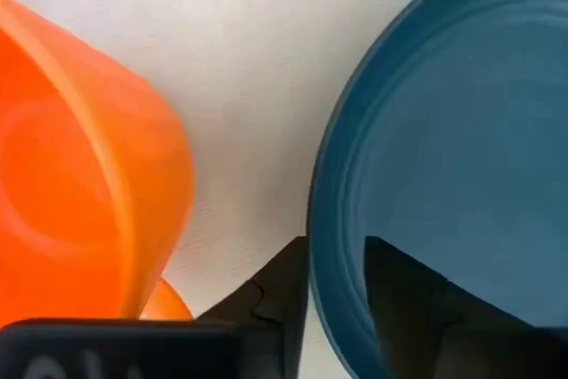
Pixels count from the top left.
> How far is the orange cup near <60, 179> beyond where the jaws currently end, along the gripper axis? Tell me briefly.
2.3 centimetres ahead.
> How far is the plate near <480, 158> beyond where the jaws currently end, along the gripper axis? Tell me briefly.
2.9 centimetres ahead.
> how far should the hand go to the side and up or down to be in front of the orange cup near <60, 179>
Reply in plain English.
9.7 centimetres left and 1.7 centimetres up to line up with the orange cup near <60, 179>.
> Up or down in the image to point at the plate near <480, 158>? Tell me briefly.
Should be up.
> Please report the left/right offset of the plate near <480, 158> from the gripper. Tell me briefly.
Maybe 6.1 centimetres right.
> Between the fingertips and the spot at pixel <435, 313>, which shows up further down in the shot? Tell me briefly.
In the shot, the spot at pixel <435, 313> appears further down.
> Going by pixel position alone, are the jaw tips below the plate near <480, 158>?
Yes.
